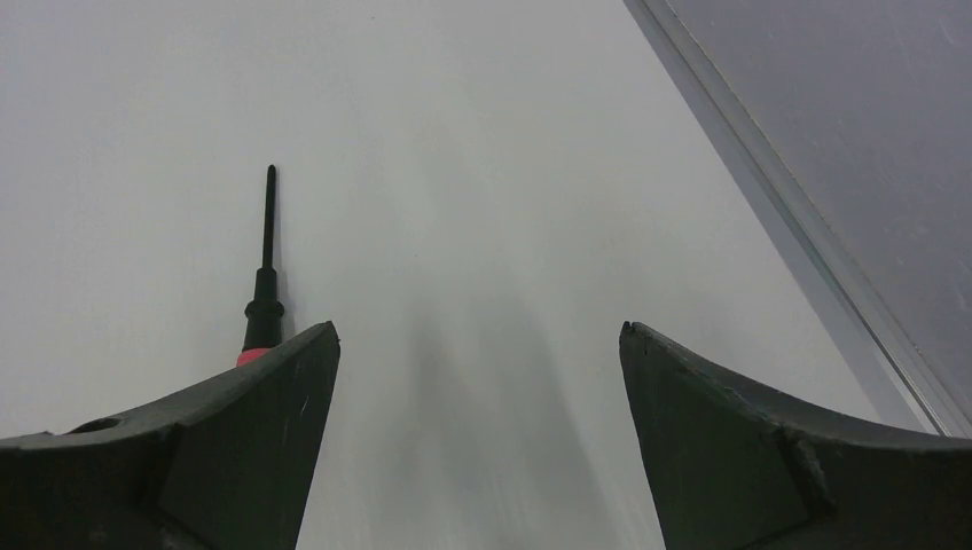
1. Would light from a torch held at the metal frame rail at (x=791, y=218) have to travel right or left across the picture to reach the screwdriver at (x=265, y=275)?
left
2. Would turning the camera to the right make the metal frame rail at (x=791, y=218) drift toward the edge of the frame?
no
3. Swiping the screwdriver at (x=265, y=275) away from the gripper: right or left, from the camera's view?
left
